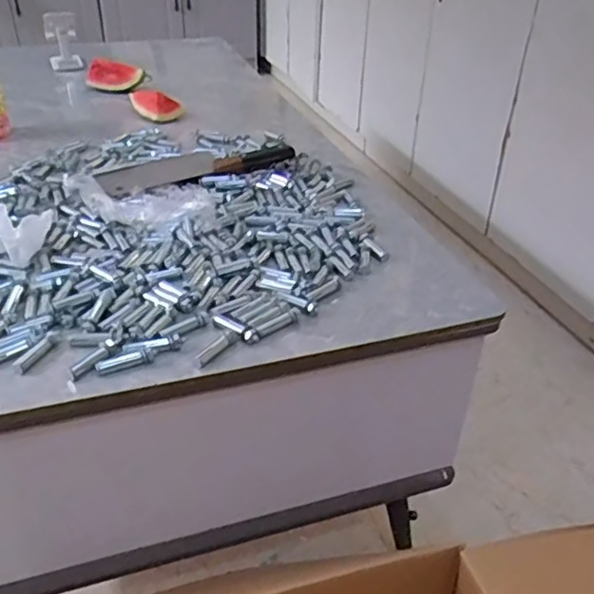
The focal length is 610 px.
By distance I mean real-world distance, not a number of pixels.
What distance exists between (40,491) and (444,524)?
614 millimetres

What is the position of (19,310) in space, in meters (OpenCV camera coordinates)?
(-0.279, 0.013, 0.615)

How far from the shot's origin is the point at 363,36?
2.03 meters

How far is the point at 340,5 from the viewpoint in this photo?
2138 mm

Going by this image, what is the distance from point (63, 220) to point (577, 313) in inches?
44.04

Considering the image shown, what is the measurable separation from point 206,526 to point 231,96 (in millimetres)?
862

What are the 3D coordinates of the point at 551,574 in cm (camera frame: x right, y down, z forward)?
(24.9, 27.1, 59.5)

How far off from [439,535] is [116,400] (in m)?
0.63

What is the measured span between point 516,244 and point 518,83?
37.7 centimetres

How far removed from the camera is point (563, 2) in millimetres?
1185

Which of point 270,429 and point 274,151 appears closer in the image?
point 270,429

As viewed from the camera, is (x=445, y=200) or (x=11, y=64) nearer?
(x=11, y=64)

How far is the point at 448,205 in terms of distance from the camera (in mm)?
1771

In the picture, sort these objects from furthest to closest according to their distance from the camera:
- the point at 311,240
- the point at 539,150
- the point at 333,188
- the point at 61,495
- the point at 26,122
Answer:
the point at 539,150
the point at 26,122
the point at 333,188
the point at 311,240
the point at 61,495

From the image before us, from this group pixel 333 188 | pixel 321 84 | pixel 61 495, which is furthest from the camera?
pixel 321 84

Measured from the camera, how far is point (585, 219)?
1263 mm

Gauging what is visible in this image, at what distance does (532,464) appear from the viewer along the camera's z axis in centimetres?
107.6

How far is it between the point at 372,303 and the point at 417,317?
0.170 feet

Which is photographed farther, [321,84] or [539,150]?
[321,84]

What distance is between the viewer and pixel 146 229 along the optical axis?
745mm

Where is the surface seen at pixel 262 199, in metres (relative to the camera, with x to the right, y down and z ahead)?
(-0.047, -0.135, 0.843)

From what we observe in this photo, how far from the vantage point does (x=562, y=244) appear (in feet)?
4.41

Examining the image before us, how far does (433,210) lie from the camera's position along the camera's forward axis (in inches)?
72.84
